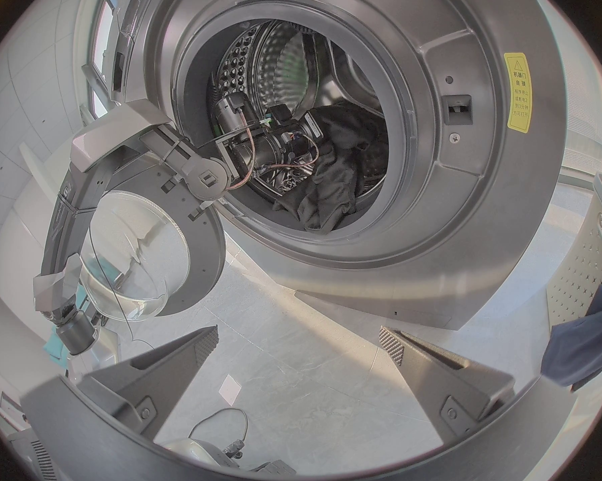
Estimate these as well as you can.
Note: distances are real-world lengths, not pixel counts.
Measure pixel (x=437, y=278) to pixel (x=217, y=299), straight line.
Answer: 84.5 cm
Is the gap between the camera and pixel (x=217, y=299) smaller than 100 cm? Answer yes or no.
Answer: yes
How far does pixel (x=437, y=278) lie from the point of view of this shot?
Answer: 20.3 cm
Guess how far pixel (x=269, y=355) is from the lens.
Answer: 48.2 cm
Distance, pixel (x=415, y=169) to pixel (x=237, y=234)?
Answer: 39.1 cm
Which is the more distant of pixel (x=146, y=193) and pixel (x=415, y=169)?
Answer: pixel (x=146, y=193)
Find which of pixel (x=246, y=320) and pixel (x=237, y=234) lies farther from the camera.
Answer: pixel (x=246, y=320)
